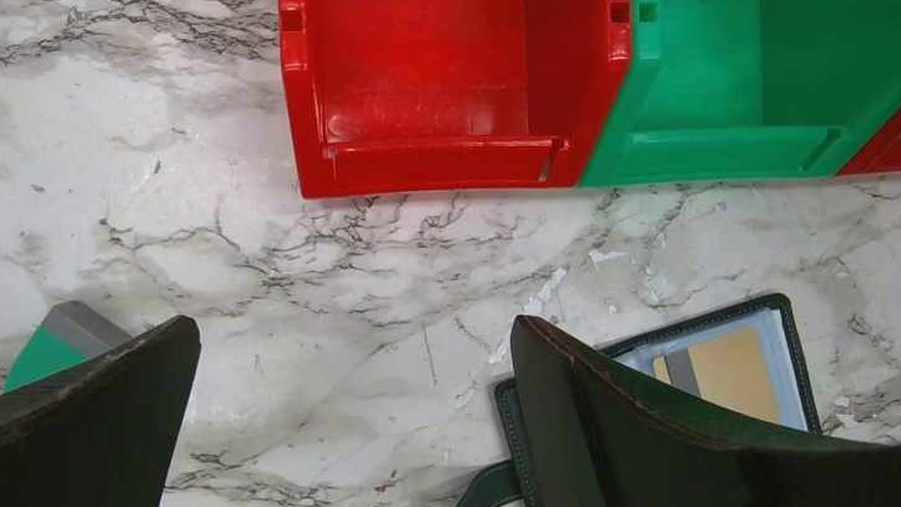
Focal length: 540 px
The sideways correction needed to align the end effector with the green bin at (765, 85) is 19.8 cm right.
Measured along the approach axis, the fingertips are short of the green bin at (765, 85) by 15.3 cm.
